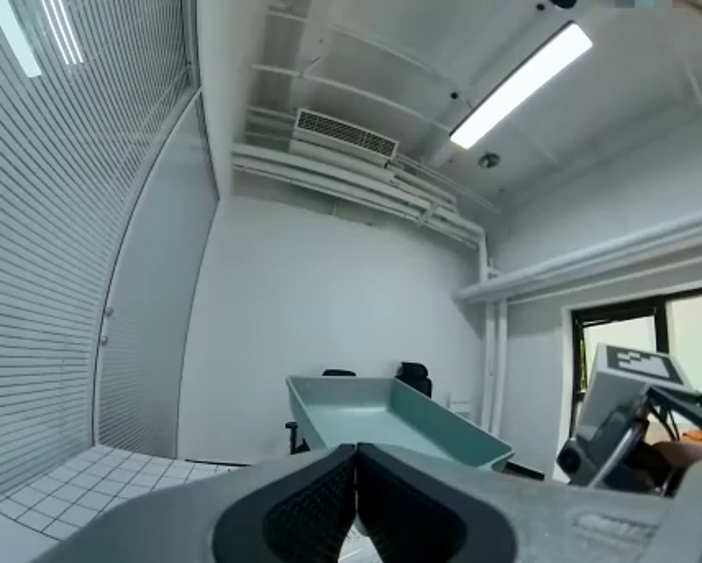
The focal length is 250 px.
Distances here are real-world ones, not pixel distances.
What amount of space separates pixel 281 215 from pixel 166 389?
182.8 centimetres

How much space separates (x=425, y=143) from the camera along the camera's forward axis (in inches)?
98.31

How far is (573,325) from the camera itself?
2.06 metres

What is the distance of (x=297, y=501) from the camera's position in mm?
57

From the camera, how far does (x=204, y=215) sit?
5.805ft

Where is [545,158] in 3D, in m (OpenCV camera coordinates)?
(2.060, -1.417, 2.191)

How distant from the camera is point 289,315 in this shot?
7.186 ft

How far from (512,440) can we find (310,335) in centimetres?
241.9

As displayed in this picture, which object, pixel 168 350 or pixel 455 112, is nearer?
pixel 168 350

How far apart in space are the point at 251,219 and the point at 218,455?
215.9cm

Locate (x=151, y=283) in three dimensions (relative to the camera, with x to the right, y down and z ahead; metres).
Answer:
(-0.992, -0.023, 1.067)

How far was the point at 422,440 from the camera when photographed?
239mm

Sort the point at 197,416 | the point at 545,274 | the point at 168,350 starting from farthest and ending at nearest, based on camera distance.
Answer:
the point at 545,274 > the point at 197,416 > the point at 168,350

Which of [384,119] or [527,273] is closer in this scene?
[527,273]

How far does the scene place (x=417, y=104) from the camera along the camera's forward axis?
2.11 m

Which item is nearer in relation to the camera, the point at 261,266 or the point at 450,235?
the point at 261,266

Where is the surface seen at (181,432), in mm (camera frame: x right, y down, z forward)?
(-1319, 1097, 1466)

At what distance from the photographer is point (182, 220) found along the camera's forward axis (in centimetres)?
136.5

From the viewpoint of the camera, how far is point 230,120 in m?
1.70

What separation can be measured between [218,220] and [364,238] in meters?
1.45

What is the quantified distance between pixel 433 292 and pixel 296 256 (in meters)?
1.58

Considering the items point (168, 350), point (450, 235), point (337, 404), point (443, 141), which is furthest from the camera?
point (450, 235)

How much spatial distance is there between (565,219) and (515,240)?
0.61 meters
